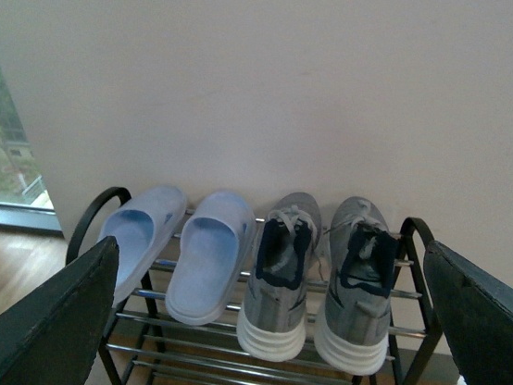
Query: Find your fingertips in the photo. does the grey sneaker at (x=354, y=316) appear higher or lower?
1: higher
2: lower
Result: 2
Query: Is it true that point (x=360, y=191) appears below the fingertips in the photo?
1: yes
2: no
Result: 2
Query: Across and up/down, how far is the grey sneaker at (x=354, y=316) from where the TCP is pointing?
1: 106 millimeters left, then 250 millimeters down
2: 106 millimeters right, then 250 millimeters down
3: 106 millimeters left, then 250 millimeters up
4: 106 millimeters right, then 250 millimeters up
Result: 2
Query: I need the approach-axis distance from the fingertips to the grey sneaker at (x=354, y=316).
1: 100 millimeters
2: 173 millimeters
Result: 2
